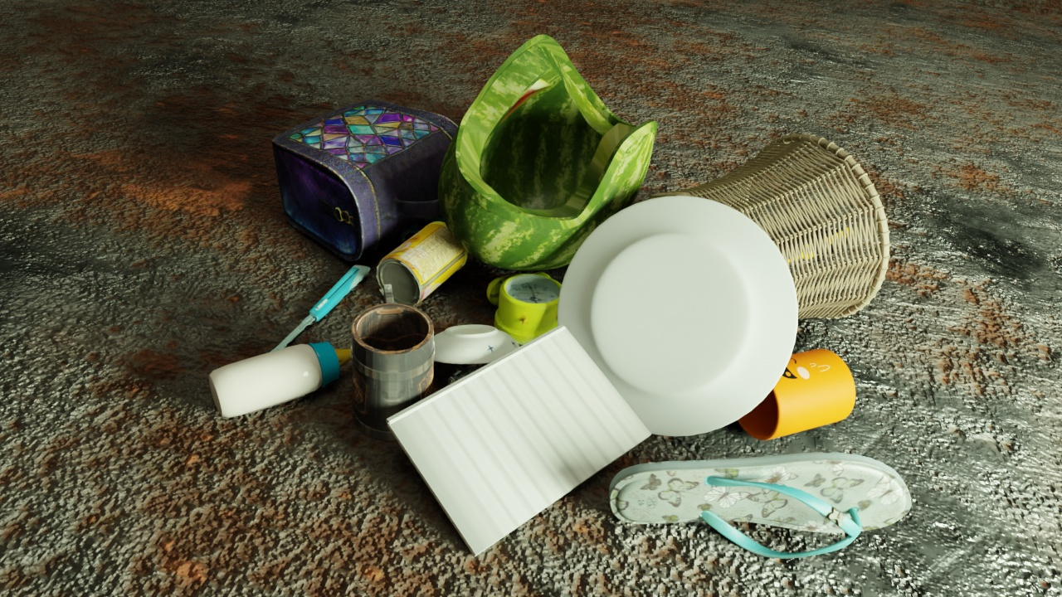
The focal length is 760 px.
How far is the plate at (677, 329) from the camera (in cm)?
76.1
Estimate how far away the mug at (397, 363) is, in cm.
73.8
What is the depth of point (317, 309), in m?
0.853
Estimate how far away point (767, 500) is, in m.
0.623
